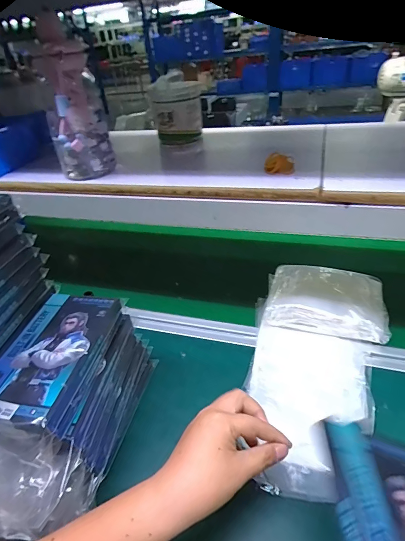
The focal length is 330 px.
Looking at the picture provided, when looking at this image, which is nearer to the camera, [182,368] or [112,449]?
[112,449]

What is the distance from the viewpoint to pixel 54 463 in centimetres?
30.2

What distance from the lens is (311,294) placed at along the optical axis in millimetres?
519

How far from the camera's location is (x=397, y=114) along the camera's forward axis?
1.283m

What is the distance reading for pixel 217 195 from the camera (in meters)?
0.413

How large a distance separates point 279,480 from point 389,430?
144 mm

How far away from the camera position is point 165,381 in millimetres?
467

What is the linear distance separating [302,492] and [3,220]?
1.379ft

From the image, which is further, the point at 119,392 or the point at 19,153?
the point at 19,153

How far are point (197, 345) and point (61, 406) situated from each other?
0.242m

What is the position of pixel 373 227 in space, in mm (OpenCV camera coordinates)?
(402, -100, 783)

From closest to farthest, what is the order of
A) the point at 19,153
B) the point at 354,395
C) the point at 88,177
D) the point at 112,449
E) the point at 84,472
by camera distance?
the point at 84,472 < the point at 112,449 < the point at 354,395 < the point at 88,177 < the point at 19,153

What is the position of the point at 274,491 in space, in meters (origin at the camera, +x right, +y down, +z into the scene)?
(0.074, 0.224, 0.339)

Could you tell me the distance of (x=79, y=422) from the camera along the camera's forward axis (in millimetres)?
323

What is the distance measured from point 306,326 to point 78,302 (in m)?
0.323

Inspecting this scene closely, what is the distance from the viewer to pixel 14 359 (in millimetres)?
345

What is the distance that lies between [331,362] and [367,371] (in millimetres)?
46

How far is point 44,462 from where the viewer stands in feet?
0.965

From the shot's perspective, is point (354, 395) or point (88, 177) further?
point (88, 177)

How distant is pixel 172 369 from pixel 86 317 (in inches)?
6.22

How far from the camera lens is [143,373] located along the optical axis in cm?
45.7

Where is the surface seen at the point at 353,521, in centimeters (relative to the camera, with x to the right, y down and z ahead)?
(9.5, 15.8, 20.9)

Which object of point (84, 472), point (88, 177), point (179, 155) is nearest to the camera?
point (84, 472)
